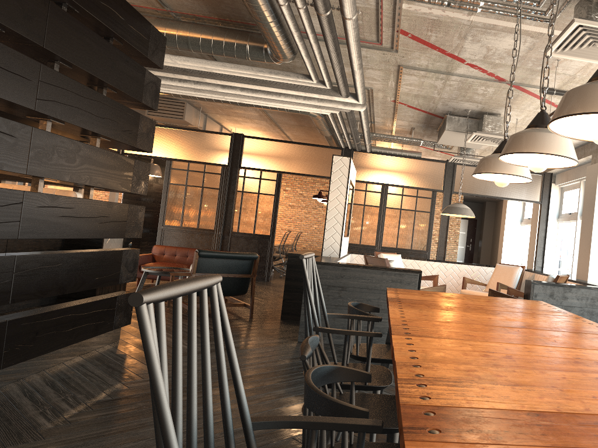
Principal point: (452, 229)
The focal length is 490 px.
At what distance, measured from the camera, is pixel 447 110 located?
7187 millimetres

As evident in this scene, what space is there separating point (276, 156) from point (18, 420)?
22.7 ft

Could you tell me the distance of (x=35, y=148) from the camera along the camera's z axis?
2944mm

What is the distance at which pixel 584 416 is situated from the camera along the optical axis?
1.09 meters

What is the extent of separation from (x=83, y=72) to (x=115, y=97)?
2.26ft

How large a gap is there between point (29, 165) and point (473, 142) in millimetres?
5383

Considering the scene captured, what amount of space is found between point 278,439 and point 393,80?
4577mm

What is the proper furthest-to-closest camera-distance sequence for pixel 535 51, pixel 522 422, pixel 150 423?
pixel 535 51, pixel 150 423, pixel 522 422

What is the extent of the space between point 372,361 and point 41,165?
2403 mm

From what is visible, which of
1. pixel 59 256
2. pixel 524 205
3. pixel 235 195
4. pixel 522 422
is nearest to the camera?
pixel 522 422

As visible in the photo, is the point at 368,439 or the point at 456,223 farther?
the point at 456,223

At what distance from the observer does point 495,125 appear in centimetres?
704

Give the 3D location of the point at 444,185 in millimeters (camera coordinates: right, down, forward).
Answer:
(-164, -842, 9352)

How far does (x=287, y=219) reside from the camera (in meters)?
13.6

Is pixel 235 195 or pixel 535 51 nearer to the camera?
pixel 535 51

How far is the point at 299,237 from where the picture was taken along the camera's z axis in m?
13.6

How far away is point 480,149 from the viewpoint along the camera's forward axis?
983cm

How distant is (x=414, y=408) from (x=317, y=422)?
9.5 inches

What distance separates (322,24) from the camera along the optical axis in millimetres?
3694

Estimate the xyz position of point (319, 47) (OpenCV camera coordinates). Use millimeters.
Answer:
(-1182, -1602, 4287)

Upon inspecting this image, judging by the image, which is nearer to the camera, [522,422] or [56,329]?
[522,422]

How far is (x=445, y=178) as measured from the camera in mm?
9393

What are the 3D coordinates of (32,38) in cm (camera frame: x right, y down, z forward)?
(-244, -111, 282)
